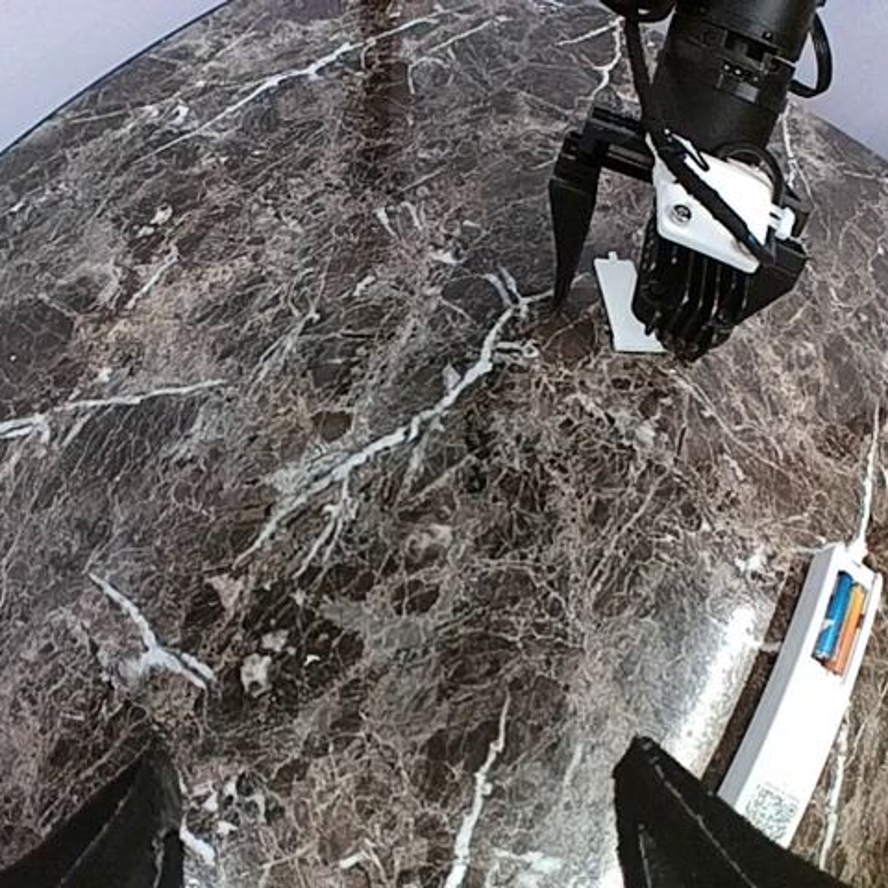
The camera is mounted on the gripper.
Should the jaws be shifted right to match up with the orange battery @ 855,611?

Yes

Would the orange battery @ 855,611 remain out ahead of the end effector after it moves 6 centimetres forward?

Yes

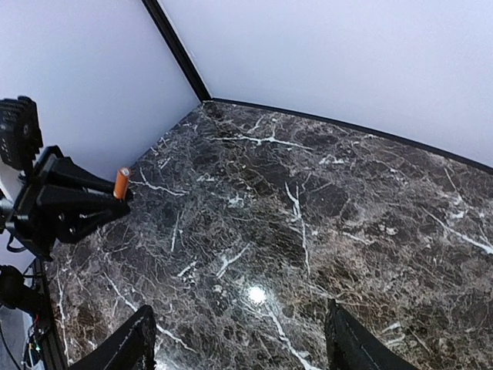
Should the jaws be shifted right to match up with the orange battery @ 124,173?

No

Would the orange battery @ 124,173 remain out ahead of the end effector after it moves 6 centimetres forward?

Yes

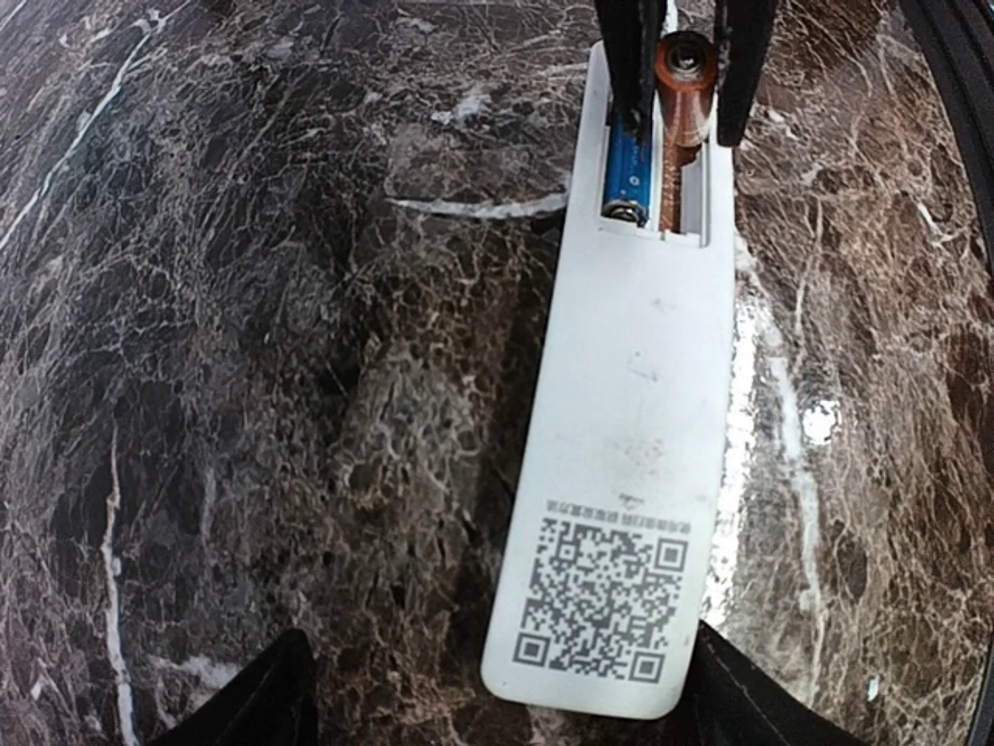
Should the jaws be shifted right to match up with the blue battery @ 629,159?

Yes

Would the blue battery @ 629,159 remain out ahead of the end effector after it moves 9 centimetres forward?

No

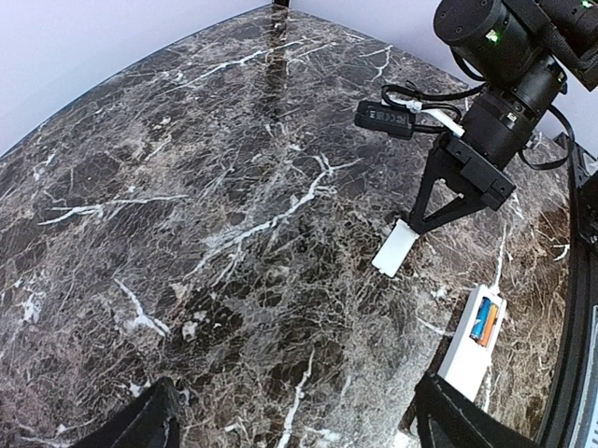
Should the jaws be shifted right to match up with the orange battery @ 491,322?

Yes

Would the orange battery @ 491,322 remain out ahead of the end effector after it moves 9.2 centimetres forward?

Yes

